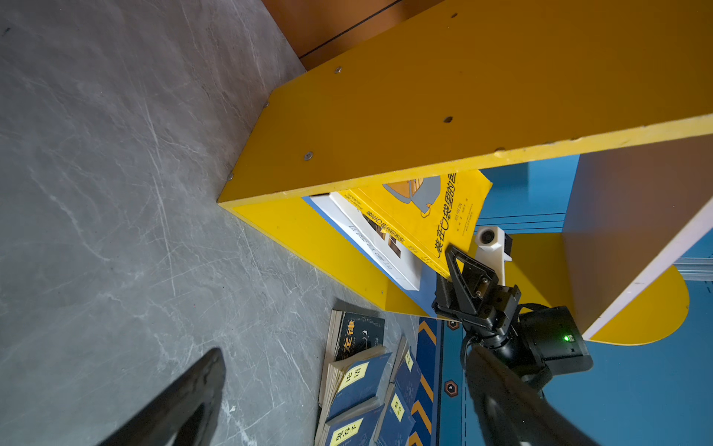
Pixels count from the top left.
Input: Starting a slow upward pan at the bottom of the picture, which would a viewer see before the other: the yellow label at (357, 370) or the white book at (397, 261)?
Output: the yellow label
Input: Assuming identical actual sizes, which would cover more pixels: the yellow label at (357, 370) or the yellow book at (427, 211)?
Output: the yellow book
